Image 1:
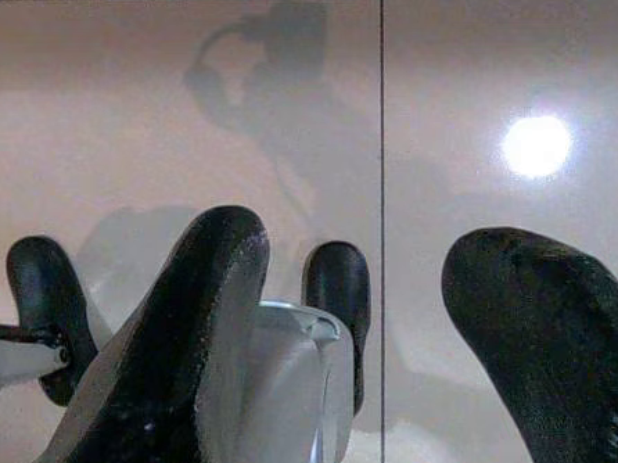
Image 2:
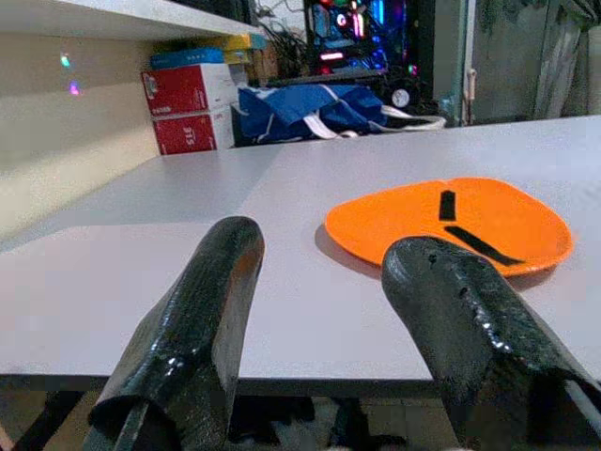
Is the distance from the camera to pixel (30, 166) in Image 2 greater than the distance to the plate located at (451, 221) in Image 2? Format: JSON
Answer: {"value": true}
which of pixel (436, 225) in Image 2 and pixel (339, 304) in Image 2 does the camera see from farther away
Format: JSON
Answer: {"value": "pixel (436, 225) in Image 2"}
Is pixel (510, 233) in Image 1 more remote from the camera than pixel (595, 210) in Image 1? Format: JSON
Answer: {"value": false}
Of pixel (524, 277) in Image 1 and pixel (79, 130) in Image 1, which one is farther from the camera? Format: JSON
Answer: {"value": "pixel (79, 130) in Image 1"}
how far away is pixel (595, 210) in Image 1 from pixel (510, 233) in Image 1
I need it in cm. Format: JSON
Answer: {"value_cm": 59.4}
